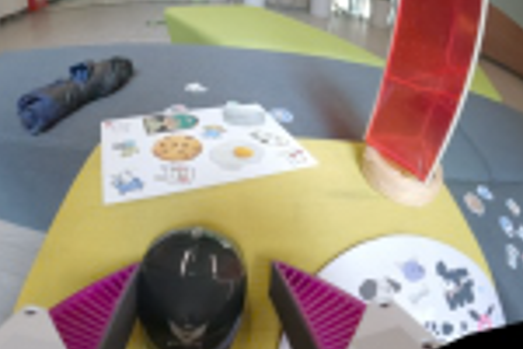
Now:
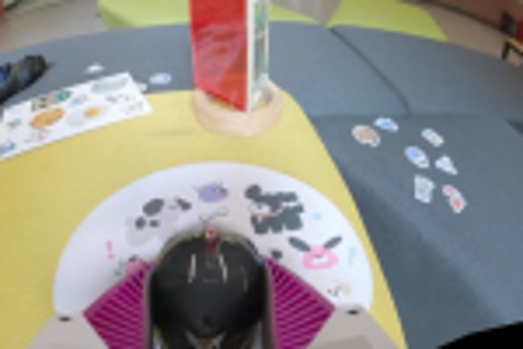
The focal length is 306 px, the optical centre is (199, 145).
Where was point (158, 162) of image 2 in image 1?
[351, 232]
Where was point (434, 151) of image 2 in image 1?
[515, 221]
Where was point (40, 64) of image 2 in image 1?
[127, 69]
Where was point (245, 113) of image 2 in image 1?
[424, 184]
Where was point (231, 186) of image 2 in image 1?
[425, 263]
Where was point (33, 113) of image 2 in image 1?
[151, 137]
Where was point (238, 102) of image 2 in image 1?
[421, 173]
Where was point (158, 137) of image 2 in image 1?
[338, 200]
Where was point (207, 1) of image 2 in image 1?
[420, 62]
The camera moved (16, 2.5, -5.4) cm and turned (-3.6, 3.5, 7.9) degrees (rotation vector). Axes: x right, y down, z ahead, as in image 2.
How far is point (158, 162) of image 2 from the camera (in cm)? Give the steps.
In image 1: (351, 232)
Lens distortion: too large to triangulate
Depth ~ 29.2 cm
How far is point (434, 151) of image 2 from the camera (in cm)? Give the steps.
In image 1: (515, 221)
Lens distortion: too large to triangulate
Depth ~ 33.3 cm
